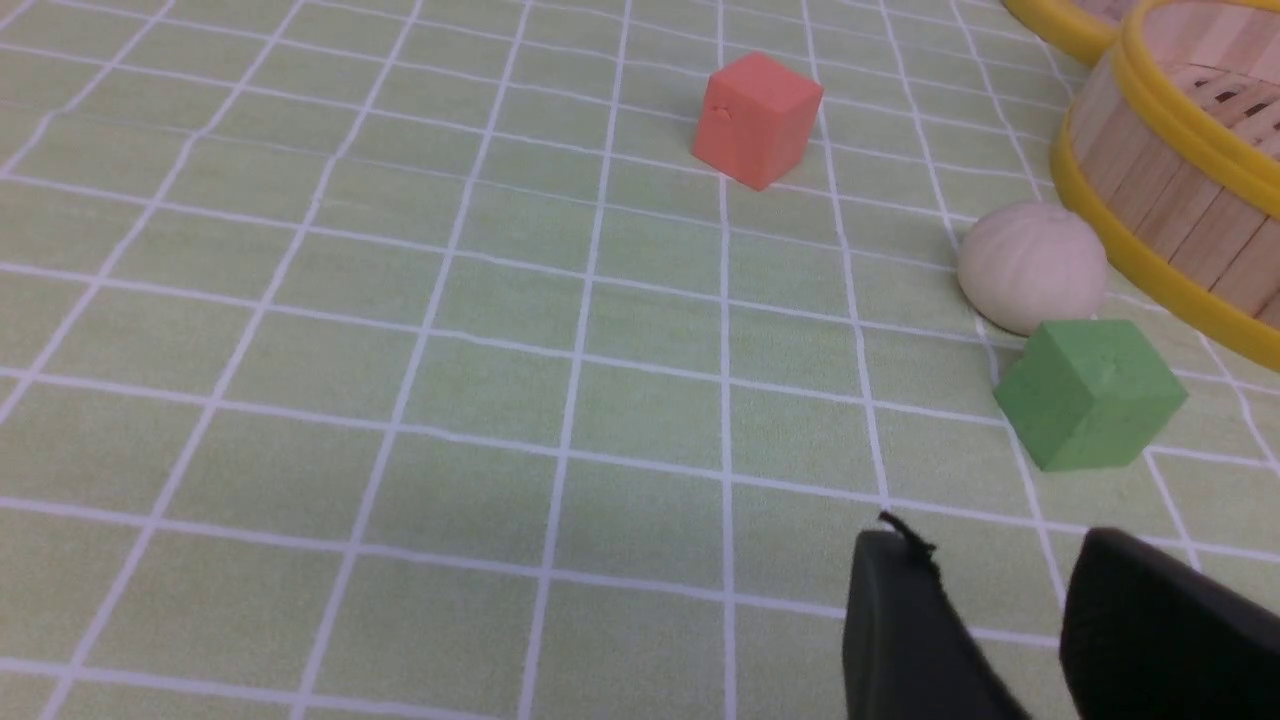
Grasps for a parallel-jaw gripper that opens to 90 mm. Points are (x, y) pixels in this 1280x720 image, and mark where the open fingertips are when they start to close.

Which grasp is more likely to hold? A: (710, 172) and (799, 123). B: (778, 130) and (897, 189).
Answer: A

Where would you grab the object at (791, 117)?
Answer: [[695, 112], [806, 174]]

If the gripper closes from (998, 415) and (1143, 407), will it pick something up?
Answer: Yes

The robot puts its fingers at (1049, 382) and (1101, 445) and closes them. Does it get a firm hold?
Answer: No

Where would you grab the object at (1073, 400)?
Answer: [[1009, 340], [1148, 497]]

